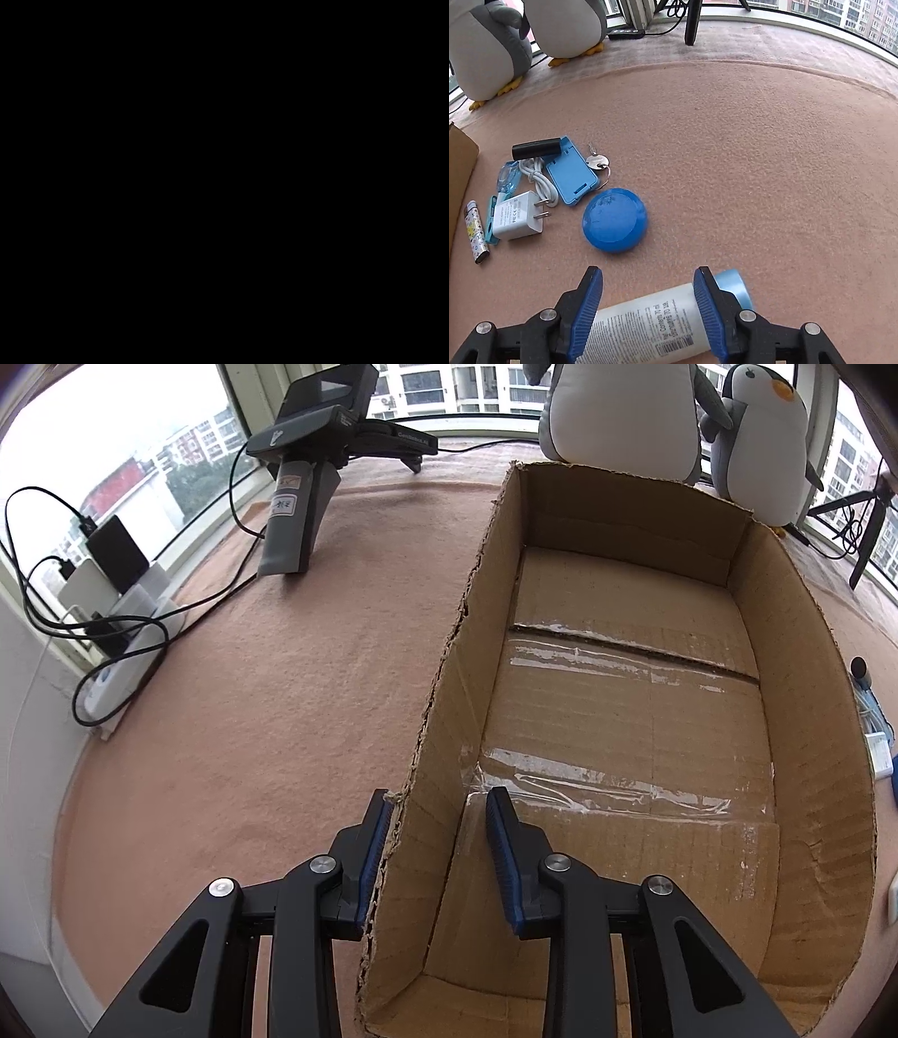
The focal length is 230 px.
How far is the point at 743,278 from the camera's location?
0.143 m

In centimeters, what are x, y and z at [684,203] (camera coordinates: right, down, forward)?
(0.8, 1.7, 17.5)

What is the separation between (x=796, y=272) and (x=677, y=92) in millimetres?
212

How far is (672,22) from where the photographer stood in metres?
0.359

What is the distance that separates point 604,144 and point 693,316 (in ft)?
0.568

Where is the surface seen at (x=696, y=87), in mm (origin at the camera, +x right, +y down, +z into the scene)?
(29, -109, 244)

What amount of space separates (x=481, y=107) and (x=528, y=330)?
0.481 m

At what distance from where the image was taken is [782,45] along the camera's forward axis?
1.000 feet

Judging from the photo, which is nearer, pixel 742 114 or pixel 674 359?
pixel 674 359

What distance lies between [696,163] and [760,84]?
0.476ft

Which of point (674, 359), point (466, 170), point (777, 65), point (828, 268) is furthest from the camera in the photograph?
point (777, 65)

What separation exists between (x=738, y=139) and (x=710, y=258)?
111 millimetres

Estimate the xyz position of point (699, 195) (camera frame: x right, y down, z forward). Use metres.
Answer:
(0.021, 0.011, 0.177)

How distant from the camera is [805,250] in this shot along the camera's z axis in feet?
0.484

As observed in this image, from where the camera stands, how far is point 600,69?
29.3cm

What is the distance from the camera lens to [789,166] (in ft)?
0.606

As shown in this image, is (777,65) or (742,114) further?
(777,65)

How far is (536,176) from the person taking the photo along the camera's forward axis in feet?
0.605

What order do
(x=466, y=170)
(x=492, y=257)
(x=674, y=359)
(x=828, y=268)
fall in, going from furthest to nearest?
(x=466, y=170) → (x=492, y=257) → (x=828, y=268) → (x=674, y=359)

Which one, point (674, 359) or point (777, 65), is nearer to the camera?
point (674, 359)

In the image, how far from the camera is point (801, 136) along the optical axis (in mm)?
201

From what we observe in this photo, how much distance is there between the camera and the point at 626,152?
205 mm

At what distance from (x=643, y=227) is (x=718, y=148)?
97 millimetres
